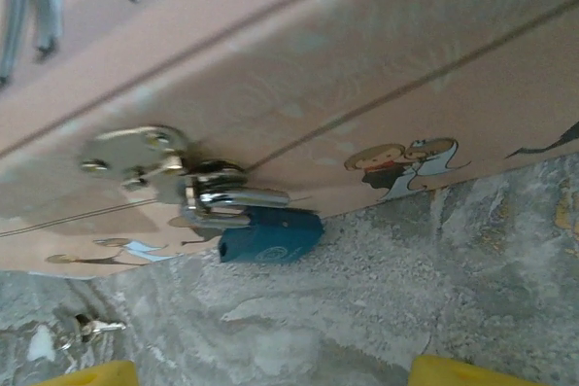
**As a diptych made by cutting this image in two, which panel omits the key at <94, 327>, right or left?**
right

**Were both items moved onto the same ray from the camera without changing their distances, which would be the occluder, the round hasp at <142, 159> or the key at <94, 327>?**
the round hasp

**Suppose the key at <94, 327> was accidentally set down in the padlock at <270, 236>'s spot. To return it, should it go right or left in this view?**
left

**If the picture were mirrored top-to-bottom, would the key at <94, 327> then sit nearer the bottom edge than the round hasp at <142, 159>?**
no

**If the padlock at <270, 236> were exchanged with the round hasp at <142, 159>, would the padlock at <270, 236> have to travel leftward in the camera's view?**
yes

